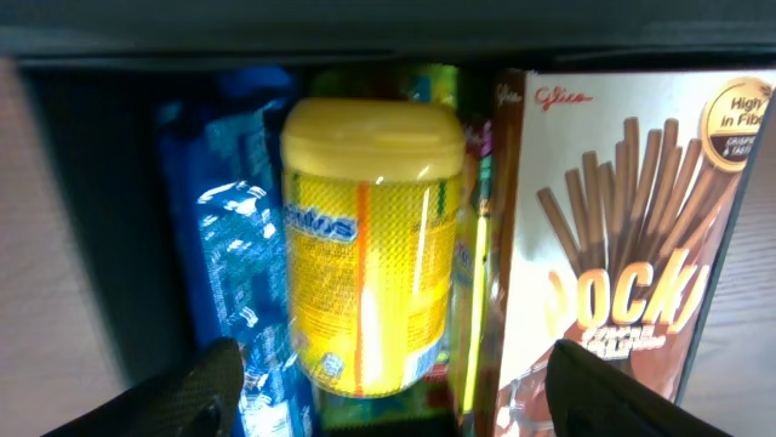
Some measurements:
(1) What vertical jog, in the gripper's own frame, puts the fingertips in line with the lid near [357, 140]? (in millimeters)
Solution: 46 millimeters up
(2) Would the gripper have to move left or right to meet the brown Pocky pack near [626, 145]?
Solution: Right
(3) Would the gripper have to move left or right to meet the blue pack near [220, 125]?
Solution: Left
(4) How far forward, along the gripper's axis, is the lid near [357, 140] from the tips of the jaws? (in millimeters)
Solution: 28 millimeters
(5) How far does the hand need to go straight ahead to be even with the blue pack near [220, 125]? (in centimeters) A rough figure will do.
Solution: 5 centimeters
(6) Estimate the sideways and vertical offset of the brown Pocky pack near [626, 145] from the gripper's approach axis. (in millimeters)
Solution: 61 millimeters right, 45 millimeters up
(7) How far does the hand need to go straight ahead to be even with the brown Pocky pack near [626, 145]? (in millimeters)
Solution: 27 millimeters
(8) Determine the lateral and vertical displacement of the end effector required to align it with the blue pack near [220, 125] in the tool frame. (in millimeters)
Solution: 50 millimeters left, 46 millimeters up
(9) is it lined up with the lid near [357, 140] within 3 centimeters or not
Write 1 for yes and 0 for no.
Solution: 0
